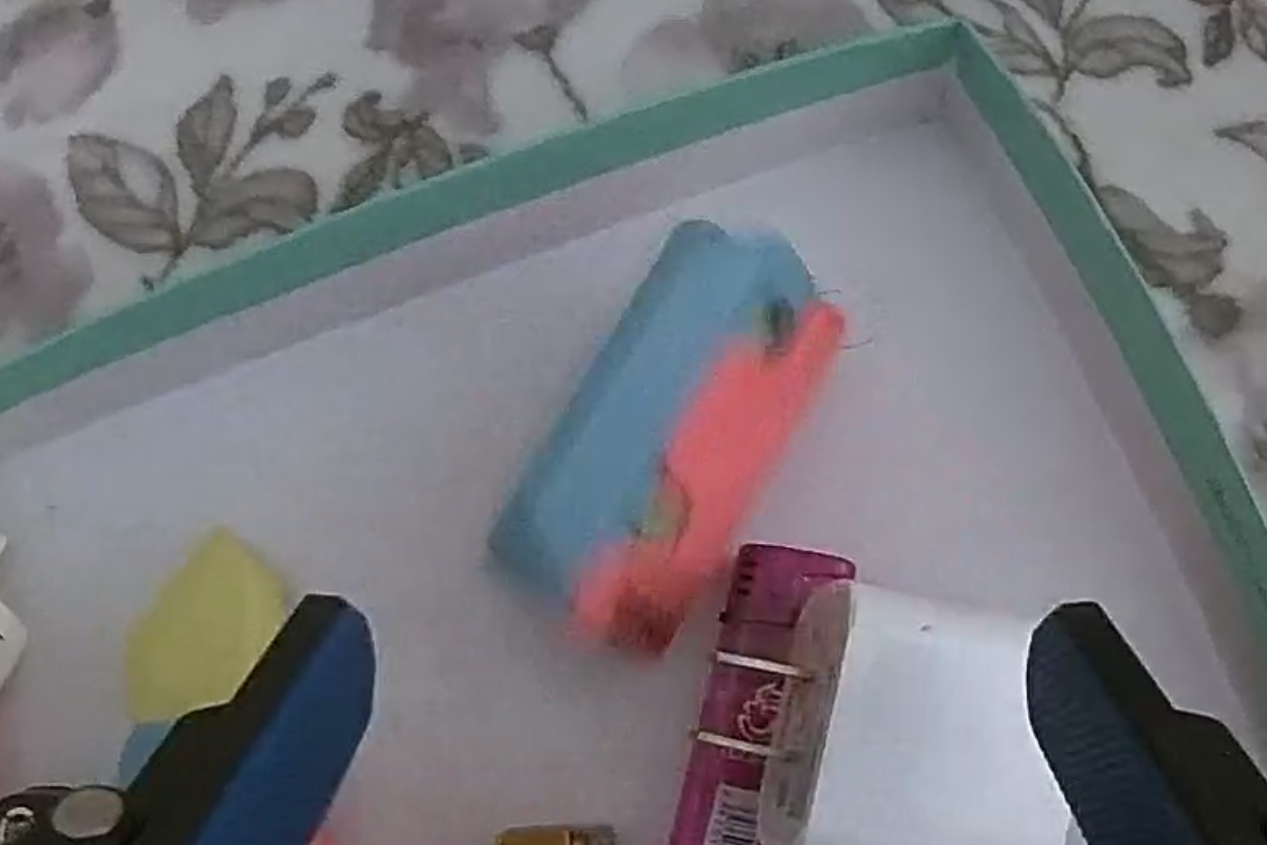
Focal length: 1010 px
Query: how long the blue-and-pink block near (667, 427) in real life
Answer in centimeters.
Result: around 7.7 cm
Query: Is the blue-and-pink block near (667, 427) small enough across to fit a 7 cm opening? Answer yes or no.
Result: yes
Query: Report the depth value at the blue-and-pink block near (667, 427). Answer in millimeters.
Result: around 171 mm
